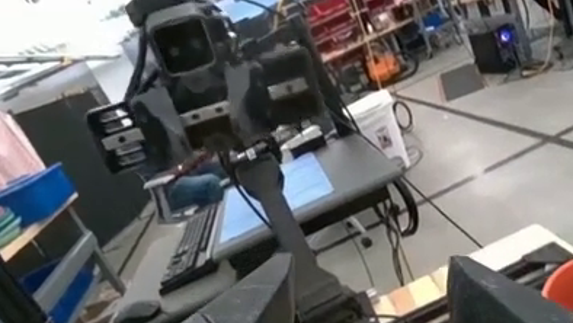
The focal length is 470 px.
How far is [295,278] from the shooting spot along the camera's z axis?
0.681 metres

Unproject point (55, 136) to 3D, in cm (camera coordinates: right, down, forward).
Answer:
(-223.5, -23.6, 479.1)

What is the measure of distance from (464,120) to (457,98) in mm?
808

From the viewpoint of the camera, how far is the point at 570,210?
2267 mm

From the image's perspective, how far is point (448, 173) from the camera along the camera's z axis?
333.8 cm

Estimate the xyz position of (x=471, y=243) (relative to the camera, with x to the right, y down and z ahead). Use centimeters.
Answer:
(98.7, 43.7, 239.5)

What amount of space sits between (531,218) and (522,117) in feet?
5.294

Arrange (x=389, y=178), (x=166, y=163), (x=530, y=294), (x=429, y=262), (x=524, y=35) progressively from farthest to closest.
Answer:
1. (x=524, y=35)
2. (x=429, y=262)
3. (x=389, y=178)
4. (x=166, y=163)
5. (x=530, y=294)

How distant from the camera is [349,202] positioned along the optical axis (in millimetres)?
1047

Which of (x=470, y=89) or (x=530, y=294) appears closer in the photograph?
(x=530, y=294)

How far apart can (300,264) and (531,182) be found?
8.138 feet

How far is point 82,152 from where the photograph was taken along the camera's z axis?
4.940m

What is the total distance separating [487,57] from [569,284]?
5.532 m

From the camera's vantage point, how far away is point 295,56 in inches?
16.18

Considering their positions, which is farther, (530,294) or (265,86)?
(265,86)

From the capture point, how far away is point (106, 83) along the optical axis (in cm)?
520.3

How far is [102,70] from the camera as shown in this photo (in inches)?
204.03

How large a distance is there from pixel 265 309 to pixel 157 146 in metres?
0.339

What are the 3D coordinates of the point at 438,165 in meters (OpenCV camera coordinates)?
(1.182, 0.030, 3.562)

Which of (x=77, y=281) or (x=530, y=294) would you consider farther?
(x=77, y=281)

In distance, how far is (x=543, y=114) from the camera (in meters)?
3.570

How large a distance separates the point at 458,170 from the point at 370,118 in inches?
33.39

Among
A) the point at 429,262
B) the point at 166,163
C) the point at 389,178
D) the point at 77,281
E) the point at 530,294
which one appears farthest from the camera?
the point at 77,281
